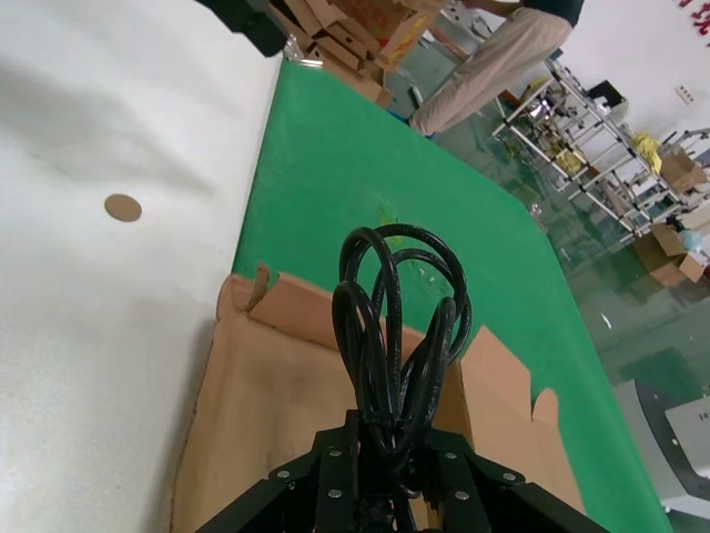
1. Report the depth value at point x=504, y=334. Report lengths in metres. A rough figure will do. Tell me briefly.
Approximately 0.6 m.
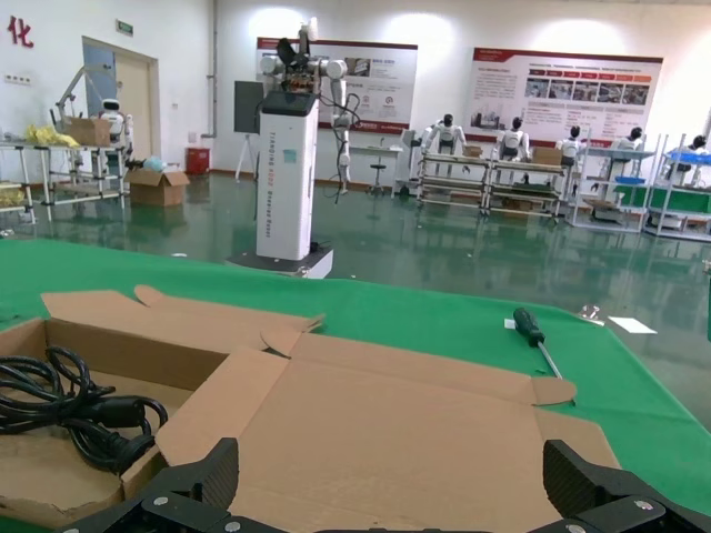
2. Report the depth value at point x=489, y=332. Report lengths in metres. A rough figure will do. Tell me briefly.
Approximately 0.7 m.
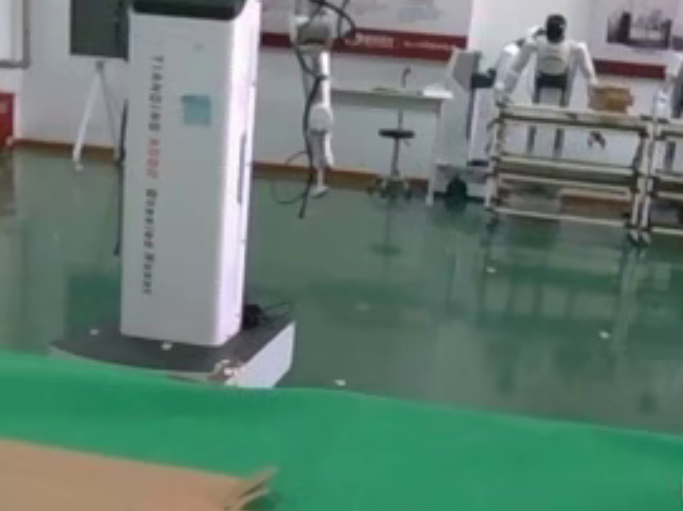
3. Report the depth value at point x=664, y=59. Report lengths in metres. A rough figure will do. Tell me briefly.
Approximately 6.4 m.
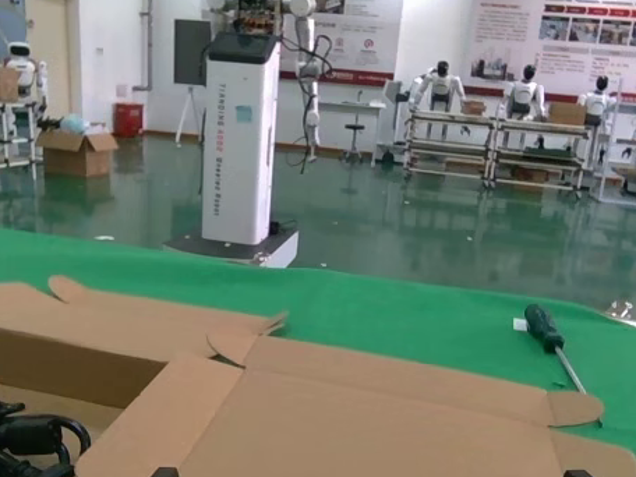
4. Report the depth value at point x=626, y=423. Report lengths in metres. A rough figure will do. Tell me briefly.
Approximately 0.5 m.
